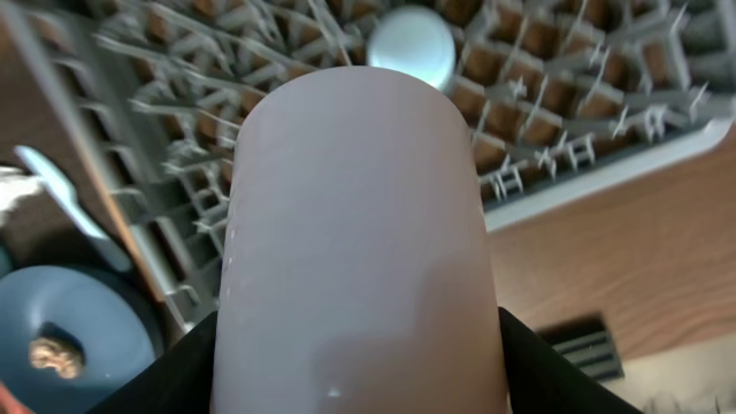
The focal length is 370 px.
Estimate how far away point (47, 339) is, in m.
0.43
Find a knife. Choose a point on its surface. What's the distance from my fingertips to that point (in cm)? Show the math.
Where the fingertips would meet: pixel (363, 342), depth ~ 9.5 cm
Knife: pixel (58, 184), depth ~ 40.3 cm
Ahead = object depth - fingertip depth = 40.3 - 9.5 = 30.8 cm
Right of the fingertips ~ -33.4 cm
Down from the fingertips ~ -5.7 cm
Straight-line distance = sqrt(ahead**2 + right**2 + down**2) = sqrt(30.8**2 + (-33.4)**2 + (-5.7)**2) = 45.8 cm
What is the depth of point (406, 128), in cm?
8.4
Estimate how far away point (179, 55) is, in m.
0.35
